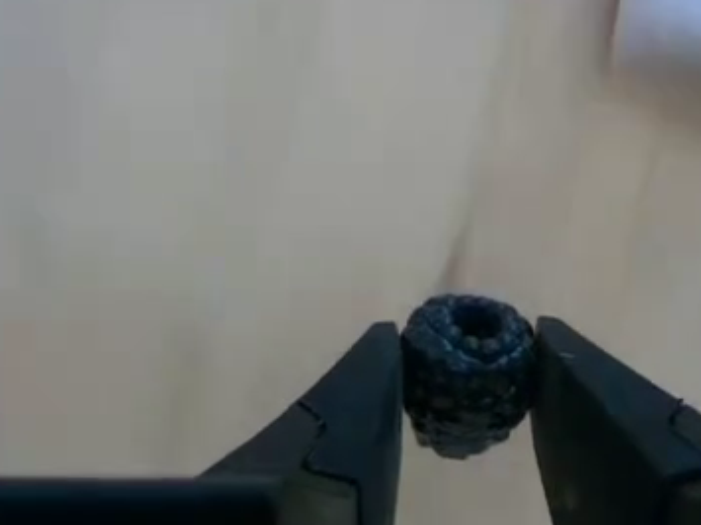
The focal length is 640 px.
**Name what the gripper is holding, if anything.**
A dark, bumpy berry with a hollow top

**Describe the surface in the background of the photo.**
A pale, wood-like surface

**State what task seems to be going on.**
Picking up or moving a small item

**For this photo, is the spot at (93, 75) or the small dark berry located at (467, 368) closer to the camera? Answer in a sentence.**
The small dark berry located at (467, 368) is closer to the camera.

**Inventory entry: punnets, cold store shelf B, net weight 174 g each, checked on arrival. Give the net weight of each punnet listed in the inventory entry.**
Each punnet has a net weight of 174 g.

